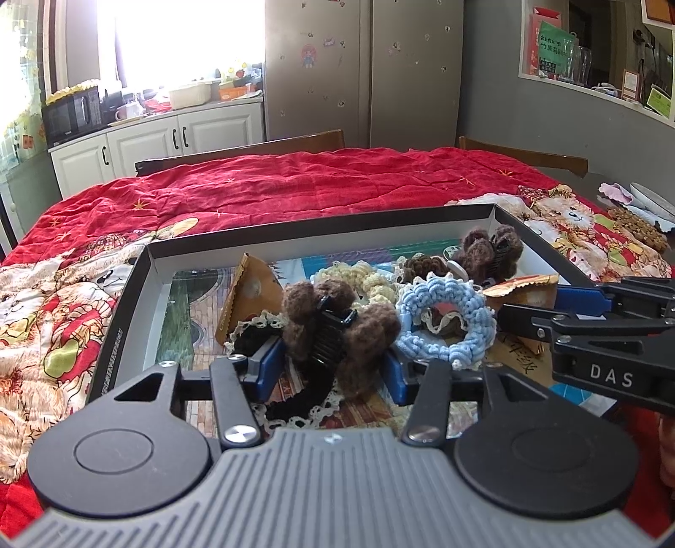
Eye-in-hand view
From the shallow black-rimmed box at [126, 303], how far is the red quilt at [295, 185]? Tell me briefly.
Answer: 26.7 centimeters or so.
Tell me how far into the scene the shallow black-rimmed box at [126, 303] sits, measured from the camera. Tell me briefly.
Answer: Around 16.7 centimeters.
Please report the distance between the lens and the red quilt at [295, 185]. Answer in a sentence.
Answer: It's about 38.7 centimeters away.
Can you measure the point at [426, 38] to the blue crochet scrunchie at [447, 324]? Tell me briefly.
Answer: ~142.7 centimeters
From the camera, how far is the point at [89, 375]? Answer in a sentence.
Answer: That's 14.9 centimeters.
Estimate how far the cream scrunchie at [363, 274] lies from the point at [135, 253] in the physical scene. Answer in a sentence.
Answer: It's about 22.3 centimeters.
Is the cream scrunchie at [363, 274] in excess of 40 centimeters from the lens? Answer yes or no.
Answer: no
